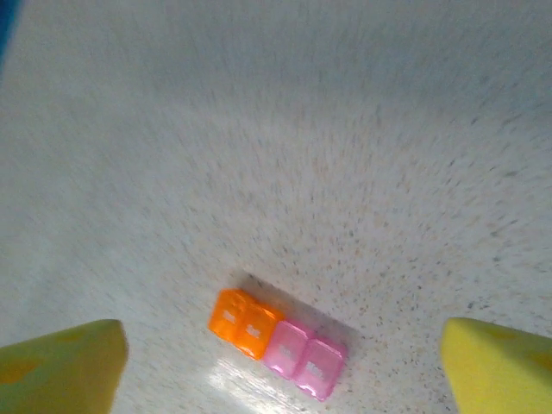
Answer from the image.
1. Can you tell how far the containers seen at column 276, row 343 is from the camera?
It's 26.5 cm away.
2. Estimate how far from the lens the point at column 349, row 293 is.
Looks like 27.0 cm.
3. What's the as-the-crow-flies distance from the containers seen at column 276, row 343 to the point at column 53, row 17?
About 55.6 cm.
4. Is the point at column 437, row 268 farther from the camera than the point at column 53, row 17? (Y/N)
N
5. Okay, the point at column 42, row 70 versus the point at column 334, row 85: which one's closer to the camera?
The point at column 334, row 85 is closest.
